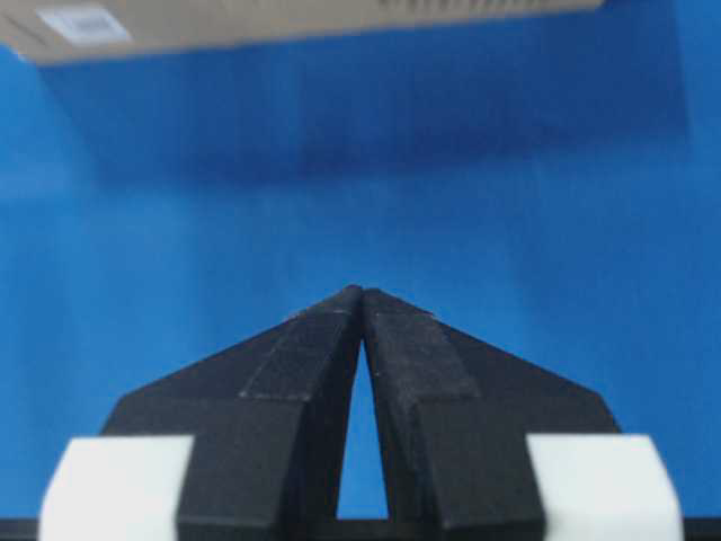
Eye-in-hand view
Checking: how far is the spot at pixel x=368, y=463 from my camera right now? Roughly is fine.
11 in.
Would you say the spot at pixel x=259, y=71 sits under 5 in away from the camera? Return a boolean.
False
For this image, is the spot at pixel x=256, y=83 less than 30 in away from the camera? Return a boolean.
True
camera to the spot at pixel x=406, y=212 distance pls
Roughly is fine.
11 in.
